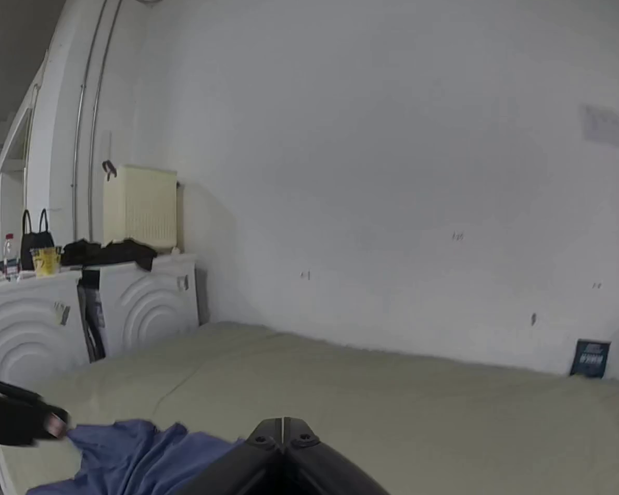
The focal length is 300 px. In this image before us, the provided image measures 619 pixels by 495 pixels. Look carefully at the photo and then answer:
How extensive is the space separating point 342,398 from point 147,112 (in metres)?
2.232

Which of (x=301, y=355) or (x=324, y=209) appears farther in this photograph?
(x=324, y=209)

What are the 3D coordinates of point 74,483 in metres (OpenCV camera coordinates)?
(-0.425, 0.410, 0.292)

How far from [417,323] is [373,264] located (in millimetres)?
301

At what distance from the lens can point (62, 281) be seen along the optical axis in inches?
32.39

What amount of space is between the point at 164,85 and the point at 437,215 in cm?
194.4

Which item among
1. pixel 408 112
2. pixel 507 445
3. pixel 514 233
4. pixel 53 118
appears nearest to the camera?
pixel 507 445

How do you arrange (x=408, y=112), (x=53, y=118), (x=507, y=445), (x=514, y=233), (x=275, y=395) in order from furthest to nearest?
(x=53, y=118), (x=408, y=112), (x=514, y=233), (x=275, y=395), (x=507, y=445)

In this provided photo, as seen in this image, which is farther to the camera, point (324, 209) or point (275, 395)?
point (324, 209)

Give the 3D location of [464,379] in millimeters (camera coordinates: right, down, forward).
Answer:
(511, 402, 807)

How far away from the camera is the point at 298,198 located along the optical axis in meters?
1.340

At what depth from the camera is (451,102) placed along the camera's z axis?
1031 millimetres

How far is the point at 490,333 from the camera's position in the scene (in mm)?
979

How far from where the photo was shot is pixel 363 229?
1.210 meters

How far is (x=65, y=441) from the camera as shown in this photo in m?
0.404

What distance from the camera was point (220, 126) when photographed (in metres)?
1.537

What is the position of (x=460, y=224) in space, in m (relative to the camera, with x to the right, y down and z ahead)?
(0.572, -0.103, 1.040)

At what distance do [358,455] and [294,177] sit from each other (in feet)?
3.751

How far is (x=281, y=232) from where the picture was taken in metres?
1.384

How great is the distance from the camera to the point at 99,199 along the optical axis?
5.617ft

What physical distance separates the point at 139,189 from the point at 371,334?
134.3 centimetres

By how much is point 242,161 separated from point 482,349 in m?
1.399

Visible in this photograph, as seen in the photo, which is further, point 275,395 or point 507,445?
point 275,395
